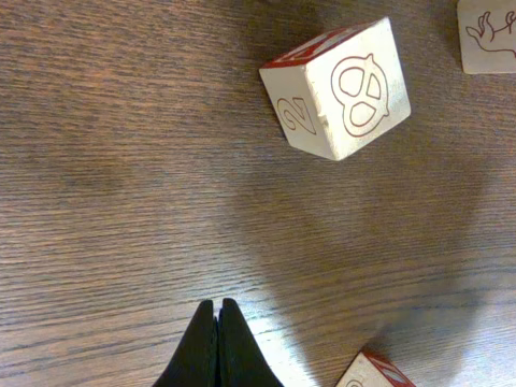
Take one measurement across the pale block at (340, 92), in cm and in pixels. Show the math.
Physical size ≈ 3.9 cm
Endpoints: (280, 119), (400, 67)
Apparent size = √((400 − 280)² + (119 − 67)²) = 131 px
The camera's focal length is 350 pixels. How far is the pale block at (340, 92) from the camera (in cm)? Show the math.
Depth = focal length × physical size / apparent size = 350 × 3.9 / 131 = 10.4 cm
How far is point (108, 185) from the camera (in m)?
0.115
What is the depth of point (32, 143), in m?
0.105
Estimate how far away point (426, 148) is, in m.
0.153
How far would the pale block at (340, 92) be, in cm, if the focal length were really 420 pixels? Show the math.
Depth = focal length × physical size / apparent size = 420 × 3.9 / 131 = 12.5 cm
